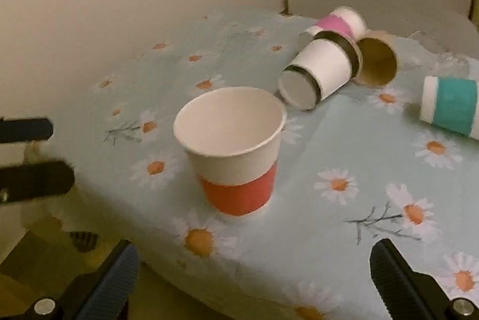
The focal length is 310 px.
**Question:** Estimate the distance from the camera to the red-banded paper cup near x=226, y=130. Use a full sentence.
**Answer:** In camera coordinates, the red-banded paper cup near x=226, y=130 has a depth of 20.0 cm.

**Question:** To grasp the red-banded paper cup near x=226, y=130, what opening width is needed? Tell me briefly.
**Answer:** The red-banded paper cup near x=226, y=130 is roughly 6.6 cm across.

